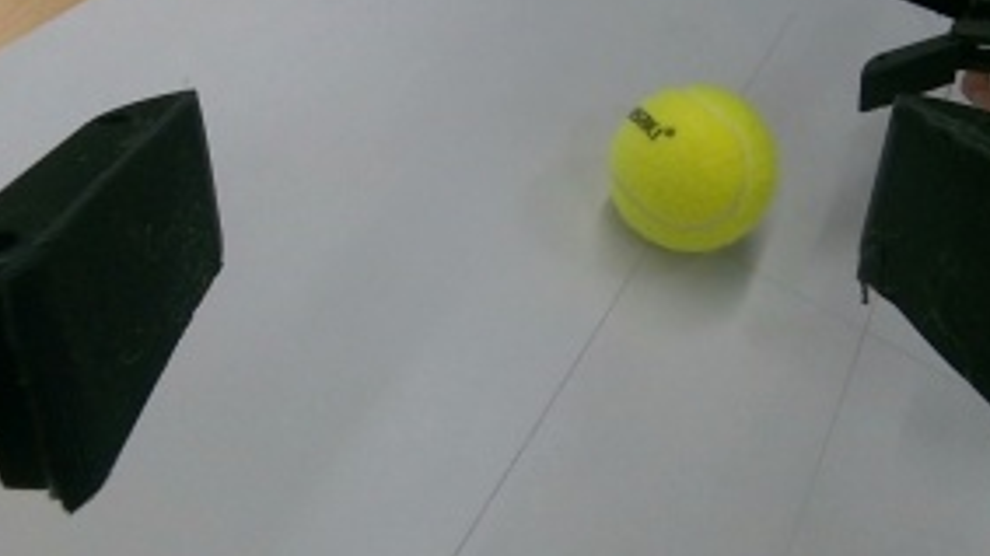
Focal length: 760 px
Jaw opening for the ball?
Approximately 0.064 meters
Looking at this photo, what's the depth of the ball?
Approximately 0.281 meters
